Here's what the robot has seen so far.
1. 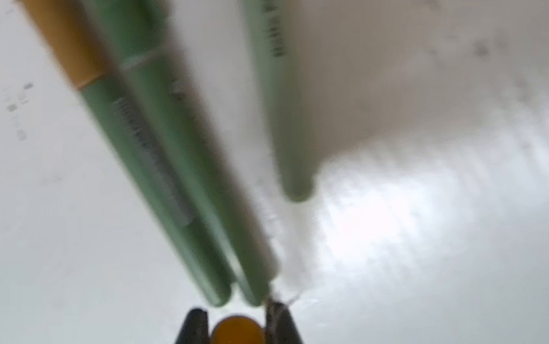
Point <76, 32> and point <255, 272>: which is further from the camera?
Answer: point <255, 272>
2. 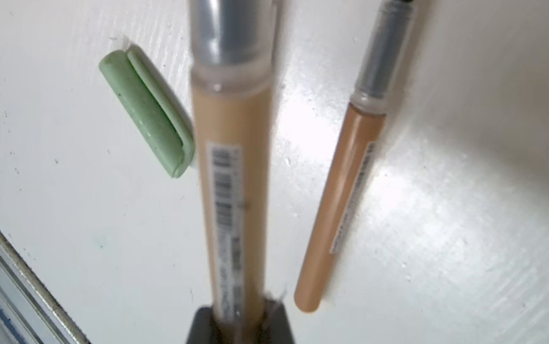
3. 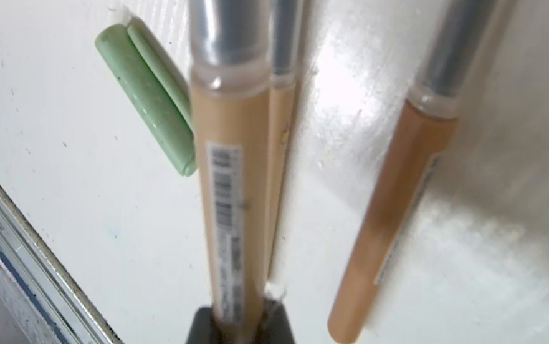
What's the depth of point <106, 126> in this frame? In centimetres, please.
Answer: roughly 18.4 centimetres
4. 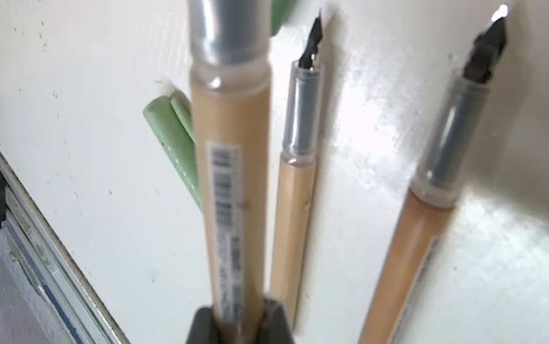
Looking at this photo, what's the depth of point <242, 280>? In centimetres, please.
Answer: roughly 8.1 centimetres
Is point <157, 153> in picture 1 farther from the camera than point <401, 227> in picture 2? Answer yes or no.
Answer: no
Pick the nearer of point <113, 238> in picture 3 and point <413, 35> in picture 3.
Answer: point <413, 35> in picture 3
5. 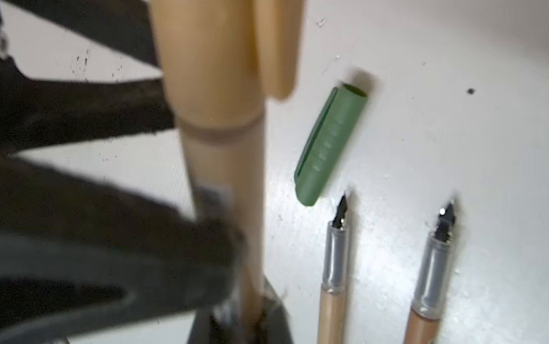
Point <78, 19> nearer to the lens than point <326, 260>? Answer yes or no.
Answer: yes
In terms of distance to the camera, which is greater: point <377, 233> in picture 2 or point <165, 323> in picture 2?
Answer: point <165, 323> in picture 2
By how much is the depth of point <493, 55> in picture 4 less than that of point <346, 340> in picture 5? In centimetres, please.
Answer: 13.3 centimetres
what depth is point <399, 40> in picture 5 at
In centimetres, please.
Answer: roughly 17.8 centimetres
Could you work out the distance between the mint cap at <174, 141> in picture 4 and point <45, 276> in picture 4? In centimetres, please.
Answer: roughly 26.7 centimetres
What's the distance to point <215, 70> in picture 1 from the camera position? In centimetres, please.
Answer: roughly 11.4 centimetres
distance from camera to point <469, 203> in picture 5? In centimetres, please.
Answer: roughly 18.1 centimetres
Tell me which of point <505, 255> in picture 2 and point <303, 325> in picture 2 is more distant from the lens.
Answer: point <303, 325> in picture 2
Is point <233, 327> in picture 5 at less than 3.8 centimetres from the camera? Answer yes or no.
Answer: no
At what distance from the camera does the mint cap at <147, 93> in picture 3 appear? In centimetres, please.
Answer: roughly 14.4 centimetres
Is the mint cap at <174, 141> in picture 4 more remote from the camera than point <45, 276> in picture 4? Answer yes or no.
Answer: no
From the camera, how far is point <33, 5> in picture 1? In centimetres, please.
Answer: roughly 10.6 centimetres
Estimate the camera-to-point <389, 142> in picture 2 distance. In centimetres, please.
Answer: roughly 13.8 centimetres
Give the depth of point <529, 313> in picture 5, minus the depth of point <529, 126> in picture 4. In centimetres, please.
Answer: 7.9 centimetres
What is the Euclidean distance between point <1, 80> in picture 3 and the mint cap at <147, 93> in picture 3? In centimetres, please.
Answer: roughly 14.5 centimetres
